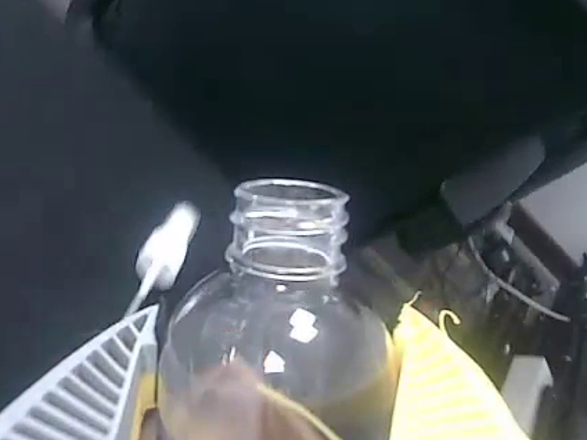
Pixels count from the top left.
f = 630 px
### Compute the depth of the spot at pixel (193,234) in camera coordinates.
14.6 in

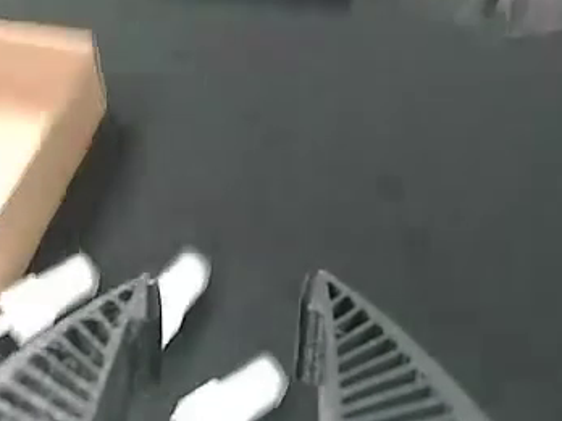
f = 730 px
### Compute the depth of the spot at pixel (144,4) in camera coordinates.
17.9 in

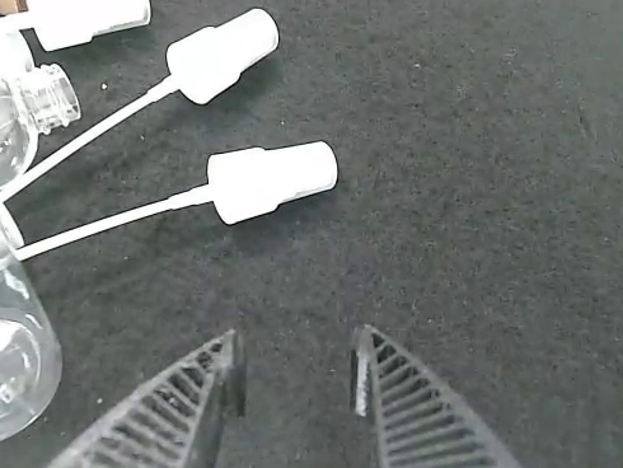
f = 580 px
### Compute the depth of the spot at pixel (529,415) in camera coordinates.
7.6 in

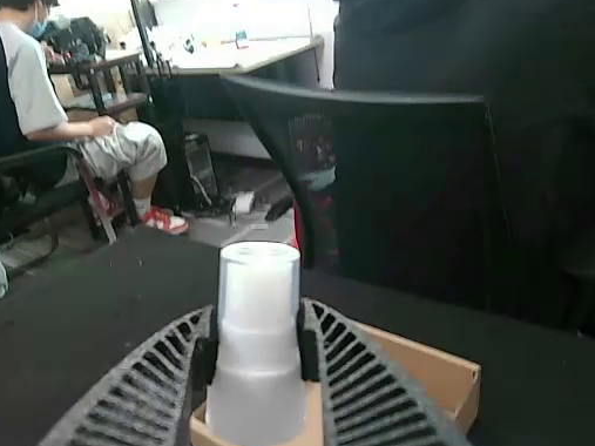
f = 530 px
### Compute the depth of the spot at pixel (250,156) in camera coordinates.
107.5 in

